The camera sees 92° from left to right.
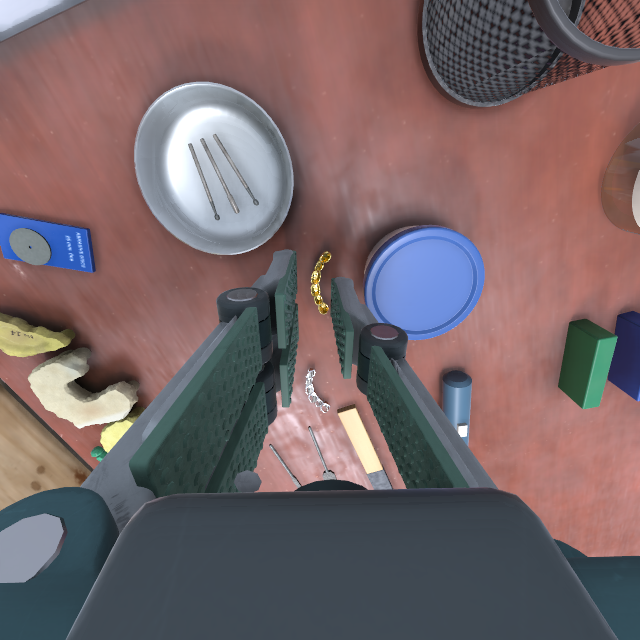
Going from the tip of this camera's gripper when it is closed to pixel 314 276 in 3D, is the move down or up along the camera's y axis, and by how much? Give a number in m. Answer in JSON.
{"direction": "up", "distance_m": 0.028}

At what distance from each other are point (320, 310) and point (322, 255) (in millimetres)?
43

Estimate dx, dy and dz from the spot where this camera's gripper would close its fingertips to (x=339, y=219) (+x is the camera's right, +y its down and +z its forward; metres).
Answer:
(0.016, -0.064, 0.033)

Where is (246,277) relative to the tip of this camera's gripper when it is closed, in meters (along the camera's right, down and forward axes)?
(-0.051, -0.027, 0.050)

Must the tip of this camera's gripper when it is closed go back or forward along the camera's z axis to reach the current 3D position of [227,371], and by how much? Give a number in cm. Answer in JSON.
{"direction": "back", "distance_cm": 8.9}

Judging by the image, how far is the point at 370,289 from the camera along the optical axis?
0.635 feet

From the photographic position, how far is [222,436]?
0.085m

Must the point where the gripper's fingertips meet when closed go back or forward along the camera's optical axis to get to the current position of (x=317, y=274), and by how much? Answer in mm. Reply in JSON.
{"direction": "forward", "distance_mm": 50}

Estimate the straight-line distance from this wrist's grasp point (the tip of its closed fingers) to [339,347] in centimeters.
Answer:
3.3

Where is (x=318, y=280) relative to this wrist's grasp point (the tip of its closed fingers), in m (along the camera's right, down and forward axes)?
(0.002, -0.024, 0.048)

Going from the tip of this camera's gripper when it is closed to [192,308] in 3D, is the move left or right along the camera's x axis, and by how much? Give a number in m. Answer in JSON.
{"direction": "left", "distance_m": 0.095}

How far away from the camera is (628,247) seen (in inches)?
8.79

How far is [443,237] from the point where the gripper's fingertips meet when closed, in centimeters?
8.8

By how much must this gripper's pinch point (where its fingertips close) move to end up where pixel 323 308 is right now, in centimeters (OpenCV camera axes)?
(0.6, -0.4, 6.1)

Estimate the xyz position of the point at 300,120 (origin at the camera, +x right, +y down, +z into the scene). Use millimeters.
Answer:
(-12, -119, 182)

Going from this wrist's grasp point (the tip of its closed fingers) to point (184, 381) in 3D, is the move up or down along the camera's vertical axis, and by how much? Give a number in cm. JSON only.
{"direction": "down", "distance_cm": 1.9}

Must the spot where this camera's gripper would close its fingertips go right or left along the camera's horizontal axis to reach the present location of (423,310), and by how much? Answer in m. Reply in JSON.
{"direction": "right", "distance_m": 0.072}

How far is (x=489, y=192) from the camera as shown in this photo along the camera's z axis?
20.4 cm
